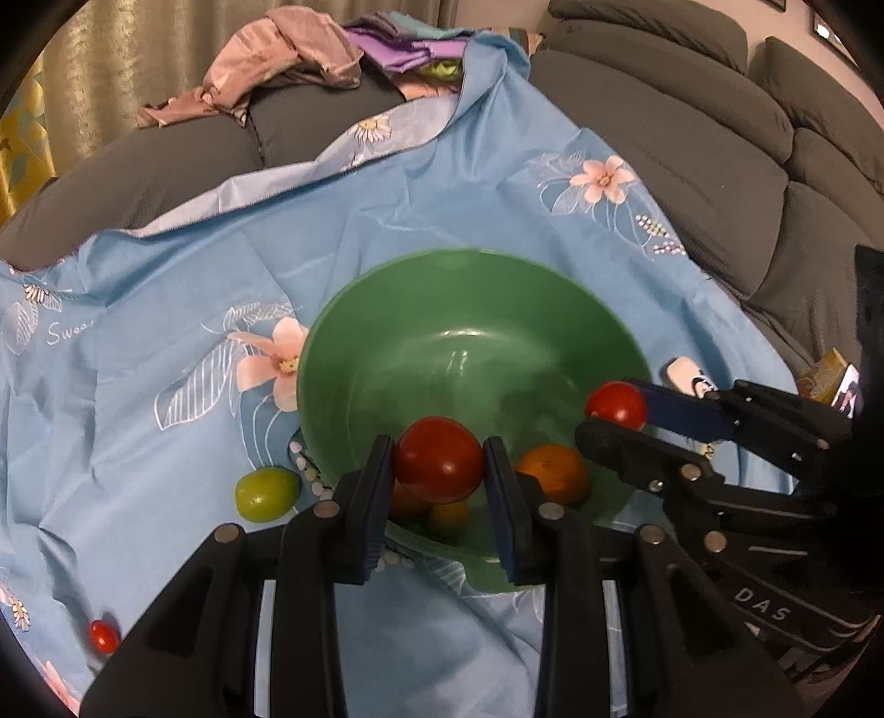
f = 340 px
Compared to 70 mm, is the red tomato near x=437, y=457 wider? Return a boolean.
False

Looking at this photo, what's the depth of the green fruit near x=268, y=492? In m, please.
0.171 m.

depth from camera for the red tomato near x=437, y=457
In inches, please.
4.1 in.

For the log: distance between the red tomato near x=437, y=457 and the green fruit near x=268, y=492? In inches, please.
5.1 in.

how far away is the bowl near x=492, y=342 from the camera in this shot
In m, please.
0.272 m.

